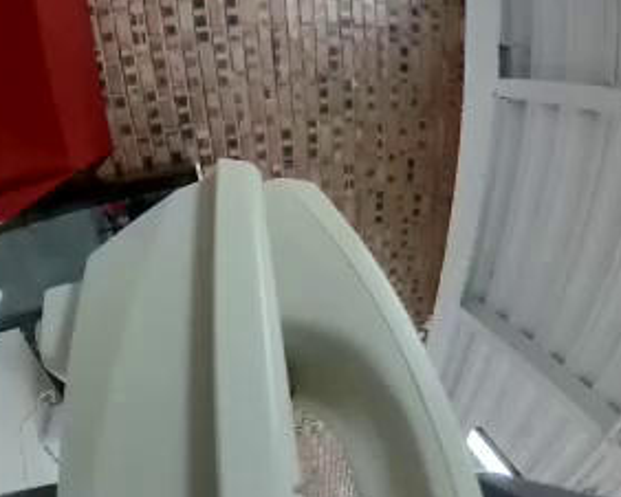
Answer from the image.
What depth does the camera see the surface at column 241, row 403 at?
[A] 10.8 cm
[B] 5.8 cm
B
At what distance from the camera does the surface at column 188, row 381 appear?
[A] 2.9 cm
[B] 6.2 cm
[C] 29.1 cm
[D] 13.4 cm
B
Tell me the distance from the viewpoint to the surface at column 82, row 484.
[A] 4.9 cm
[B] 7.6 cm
A
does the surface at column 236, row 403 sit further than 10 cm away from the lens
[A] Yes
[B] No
B
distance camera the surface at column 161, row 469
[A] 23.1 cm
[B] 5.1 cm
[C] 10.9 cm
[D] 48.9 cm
B
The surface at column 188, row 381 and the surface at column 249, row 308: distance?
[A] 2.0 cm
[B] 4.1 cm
A
